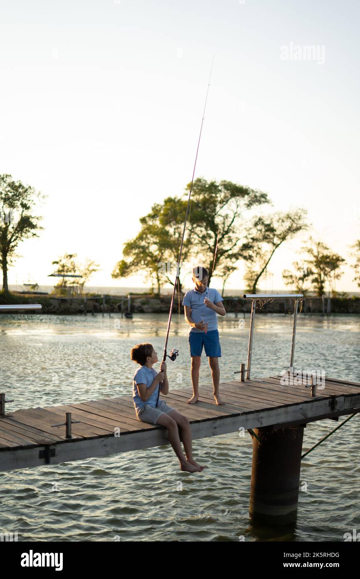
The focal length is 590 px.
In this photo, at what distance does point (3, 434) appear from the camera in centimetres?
535

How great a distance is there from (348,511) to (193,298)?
3.54 meters

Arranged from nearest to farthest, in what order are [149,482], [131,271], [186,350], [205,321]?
[205,321] < [149,482] < [186,350] < [131,271]

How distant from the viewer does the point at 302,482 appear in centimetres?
868

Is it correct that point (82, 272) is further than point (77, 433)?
Yes

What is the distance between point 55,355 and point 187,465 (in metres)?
17.3

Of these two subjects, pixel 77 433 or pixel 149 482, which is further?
pixel 149 482

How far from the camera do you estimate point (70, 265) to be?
59.7m

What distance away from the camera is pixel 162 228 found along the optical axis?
2329 inches

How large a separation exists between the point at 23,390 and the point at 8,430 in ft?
30.7

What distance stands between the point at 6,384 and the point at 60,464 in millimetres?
6644

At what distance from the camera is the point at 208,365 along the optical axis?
21141mm

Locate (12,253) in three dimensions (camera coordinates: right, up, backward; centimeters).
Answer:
(-1579, 335, -5538)

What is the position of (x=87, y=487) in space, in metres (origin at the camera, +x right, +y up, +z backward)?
(-1.29, -2.77, -8.20)

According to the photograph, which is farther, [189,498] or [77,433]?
[189,498]

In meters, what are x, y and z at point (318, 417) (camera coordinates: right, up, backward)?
(1.75, -1.61, -7.39)

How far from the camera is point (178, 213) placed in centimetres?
5822

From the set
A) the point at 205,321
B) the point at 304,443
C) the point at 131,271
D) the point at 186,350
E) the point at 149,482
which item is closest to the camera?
the point at 205,321

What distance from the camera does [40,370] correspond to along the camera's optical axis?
59.7 feet

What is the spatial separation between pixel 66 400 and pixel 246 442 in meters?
4.56

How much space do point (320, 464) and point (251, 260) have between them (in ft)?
168

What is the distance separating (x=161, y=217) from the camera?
58.8 metres
